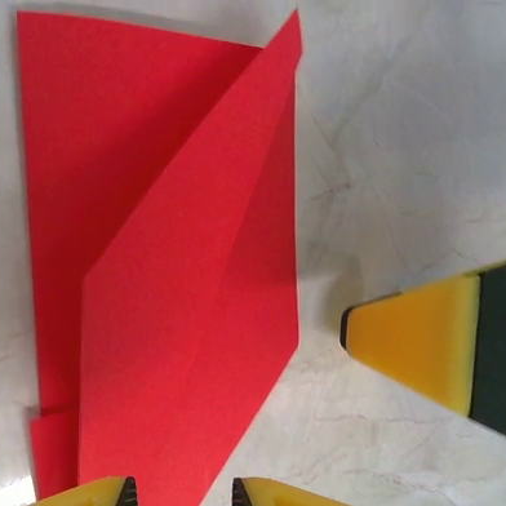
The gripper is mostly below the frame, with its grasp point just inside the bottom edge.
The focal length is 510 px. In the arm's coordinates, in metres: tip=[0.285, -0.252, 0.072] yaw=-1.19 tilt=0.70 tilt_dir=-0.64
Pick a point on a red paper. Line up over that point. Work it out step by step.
Red paper: pixel (159, 132)
Going straight down, the gripper lands at: (65, 424)
Offset right in the picture ~ 0.030 m
Offset up in the picture ~ 0.080 m
Picture right, in the arm's axes = (cos(yaw), sin(yaw)) = (cos(-1.19), sin(-1.19)) = (0.372, -0.928)
Picture up, in the arm's axes = (-sin(yaw), cos(yaw)) = (0.928, 0.372)
Move = offset right * picture right + offset up * picture up = 0.030 * (0.372, -0.928) + 0.080 * (0.928, 0.372) = (0.085, 0.002) m
Target = tip + move = (0.285, -0.252) + (0.085, 0.002) = (0.370, -0.250) m
Distance to move = sqrt(0.085**2 + 0.002**2) = 0.085 m
Lined up already (within 0.02 m)? 0.085 >= 0.02, so no
